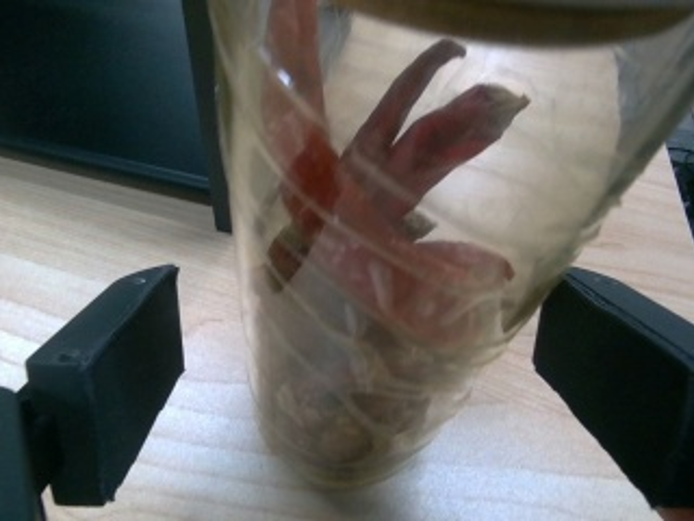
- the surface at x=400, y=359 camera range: 0.09 meters
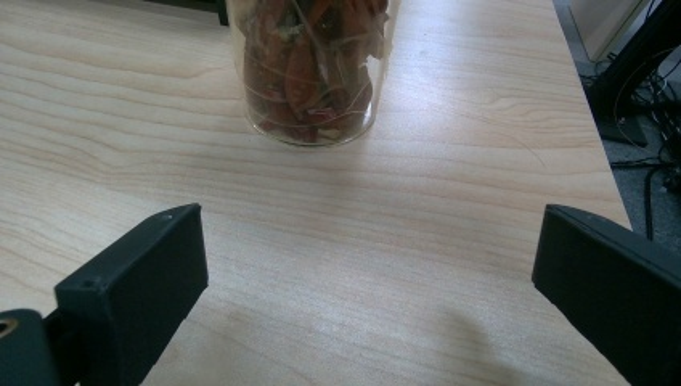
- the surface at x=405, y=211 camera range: 0.14 meters
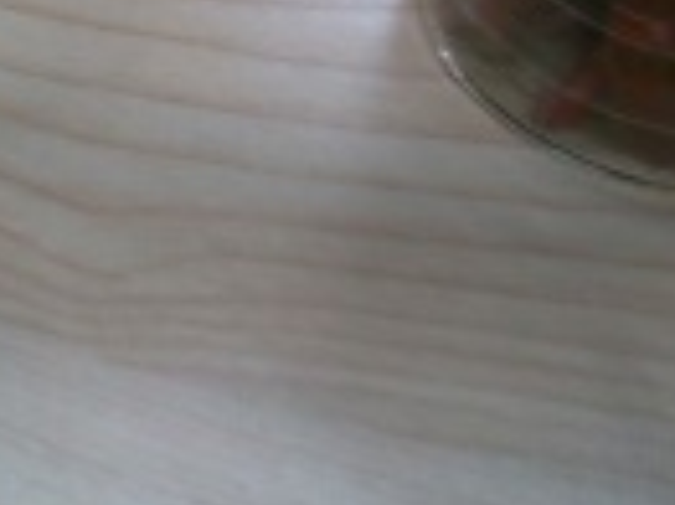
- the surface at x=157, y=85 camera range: 0.14 meters
